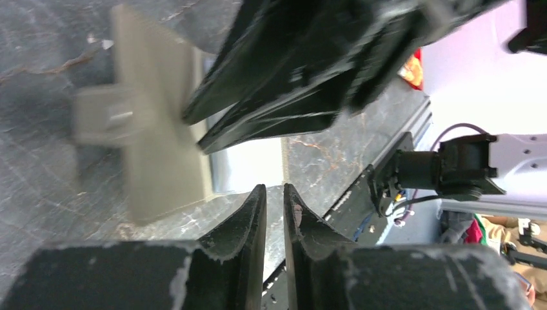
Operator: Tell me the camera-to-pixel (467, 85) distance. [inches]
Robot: ~24.6 inches
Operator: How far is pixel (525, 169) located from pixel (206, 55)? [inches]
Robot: ~14.9 inches
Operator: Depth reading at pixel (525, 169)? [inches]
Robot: ~12.9 inches
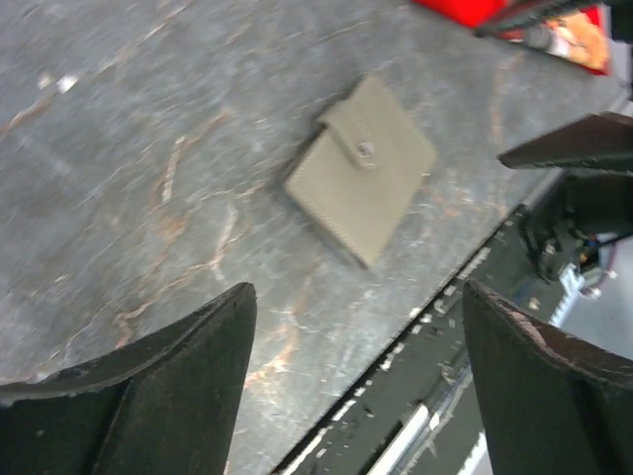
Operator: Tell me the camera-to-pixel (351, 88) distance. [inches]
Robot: ~11.1 inches
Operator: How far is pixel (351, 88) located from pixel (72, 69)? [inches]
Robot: ~6.1 inches
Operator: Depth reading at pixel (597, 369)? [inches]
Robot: ~2.7 inches
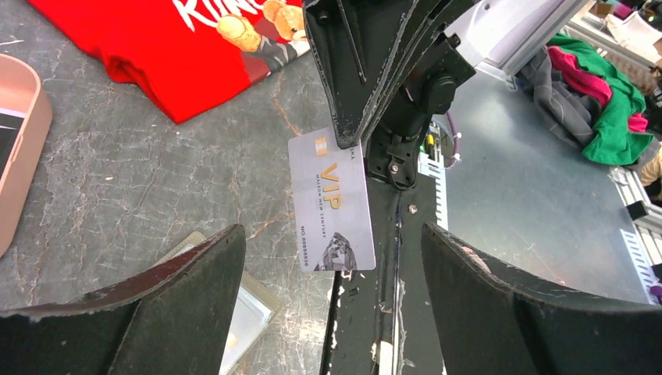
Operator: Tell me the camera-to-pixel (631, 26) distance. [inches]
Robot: ~40.9 inches
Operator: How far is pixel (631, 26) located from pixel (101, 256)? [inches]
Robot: ~57.4 inches
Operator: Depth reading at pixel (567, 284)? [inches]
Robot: ~17.2 inches
